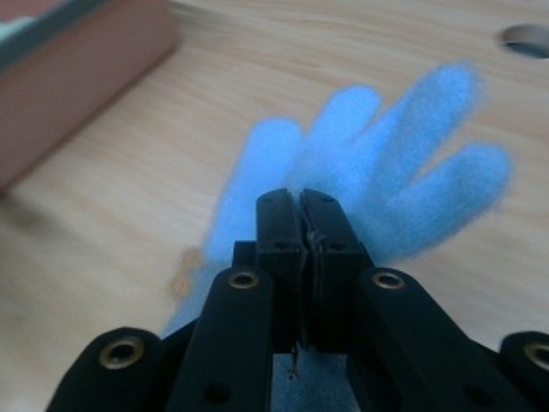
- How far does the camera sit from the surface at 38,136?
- Around 266 millimetres
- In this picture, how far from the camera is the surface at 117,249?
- Around 230 millimetres
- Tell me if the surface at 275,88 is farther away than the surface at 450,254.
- Yes
